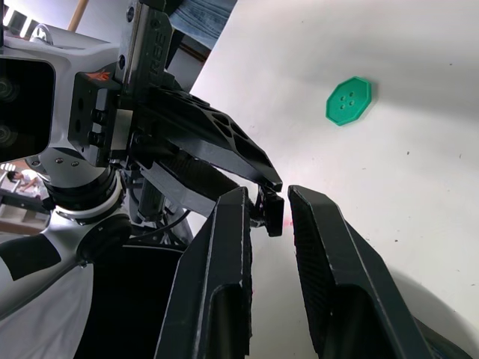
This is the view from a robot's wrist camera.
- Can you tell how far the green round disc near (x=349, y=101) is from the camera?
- 10.4 in
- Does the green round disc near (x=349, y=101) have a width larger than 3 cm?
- yes
